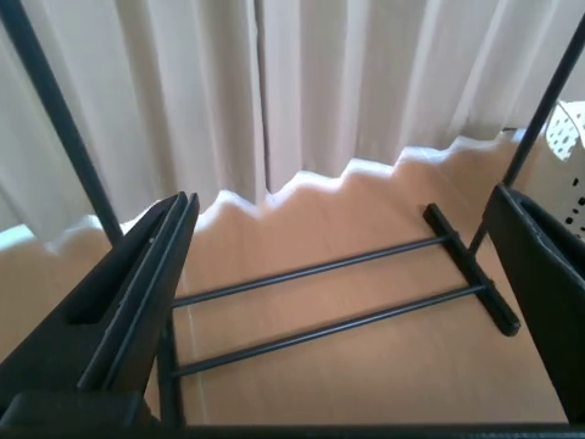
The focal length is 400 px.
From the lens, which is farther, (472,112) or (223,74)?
(472,112)

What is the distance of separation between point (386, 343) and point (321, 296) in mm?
188

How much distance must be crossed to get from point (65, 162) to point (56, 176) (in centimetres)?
4.9

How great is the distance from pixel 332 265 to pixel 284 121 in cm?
38.9

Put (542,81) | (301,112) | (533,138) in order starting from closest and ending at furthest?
(533,138)
(301,112)
(542,81)

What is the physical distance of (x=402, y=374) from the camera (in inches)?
32.89

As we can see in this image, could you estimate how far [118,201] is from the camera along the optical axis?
1.064 metres

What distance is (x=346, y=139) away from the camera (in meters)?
1.164

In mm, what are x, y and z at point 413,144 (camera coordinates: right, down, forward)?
(408, -253, 1319)

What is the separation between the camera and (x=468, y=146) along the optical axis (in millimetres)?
1372

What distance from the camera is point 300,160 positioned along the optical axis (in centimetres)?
119.8

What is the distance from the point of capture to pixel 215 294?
37.62 inches

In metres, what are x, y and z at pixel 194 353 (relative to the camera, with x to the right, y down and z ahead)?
(-0.213, 0.291, 0.878)

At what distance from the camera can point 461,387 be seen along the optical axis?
81.5 cm

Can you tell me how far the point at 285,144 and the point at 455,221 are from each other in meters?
0.536

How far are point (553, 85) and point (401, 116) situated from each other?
50.7 cm

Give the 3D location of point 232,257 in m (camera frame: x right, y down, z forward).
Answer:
(-0.157, 0.100, 1.056)

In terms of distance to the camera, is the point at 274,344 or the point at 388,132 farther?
the point at 388,132

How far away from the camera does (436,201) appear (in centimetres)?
119.4

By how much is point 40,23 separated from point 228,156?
0.478 metres

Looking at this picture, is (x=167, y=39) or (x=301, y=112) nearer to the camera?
(x=167, y=39)

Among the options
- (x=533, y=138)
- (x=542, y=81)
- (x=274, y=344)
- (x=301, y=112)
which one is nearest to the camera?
(x=533, y=138)

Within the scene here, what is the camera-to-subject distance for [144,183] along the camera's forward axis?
1.066 metres
